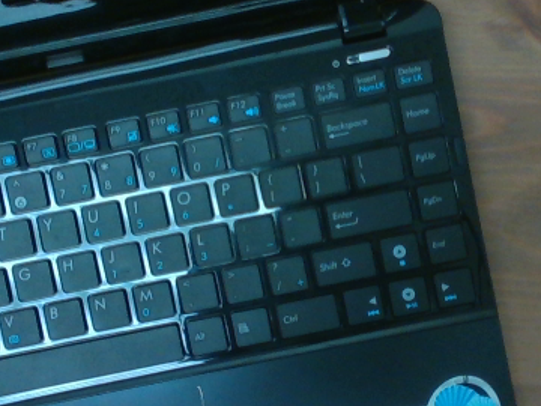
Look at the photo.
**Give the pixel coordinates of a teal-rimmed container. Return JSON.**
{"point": null}

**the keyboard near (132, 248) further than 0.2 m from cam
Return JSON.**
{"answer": true}

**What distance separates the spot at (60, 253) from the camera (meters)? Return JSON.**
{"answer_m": 0.371}

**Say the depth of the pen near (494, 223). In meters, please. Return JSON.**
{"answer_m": null}

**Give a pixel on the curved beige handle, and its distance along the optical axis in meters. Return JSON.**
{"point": null, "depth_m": null}

